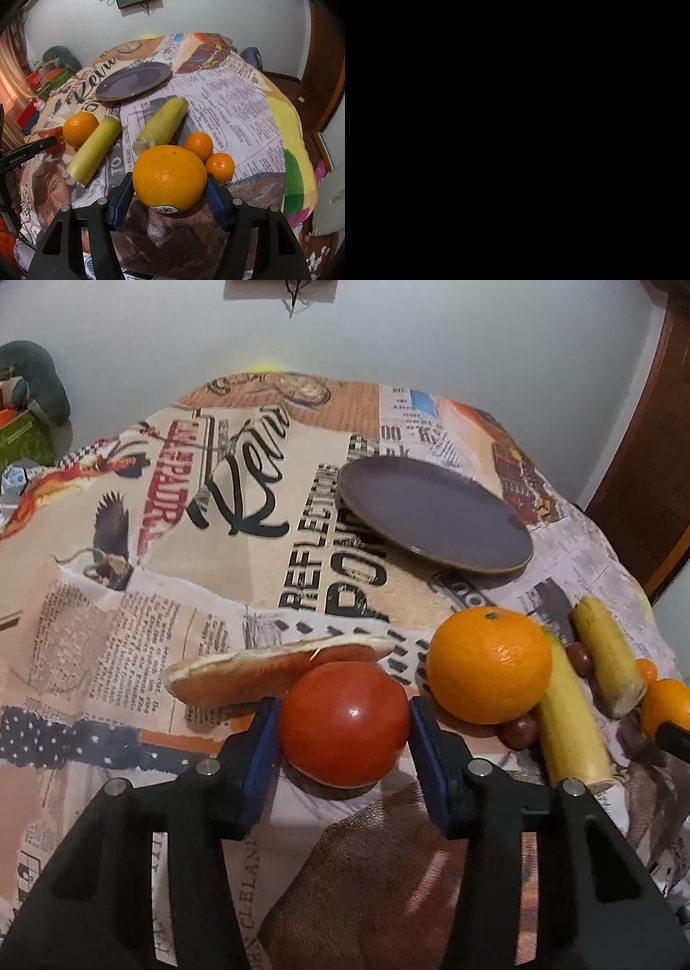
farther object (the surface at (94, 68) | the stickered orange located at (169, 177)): The surface at (94, 68).
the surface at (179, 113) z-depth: 18cm.
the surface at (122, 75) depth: 33cm.
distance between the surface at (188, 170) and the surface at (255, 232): 10cm.
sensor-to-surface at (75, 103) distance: 32cm.
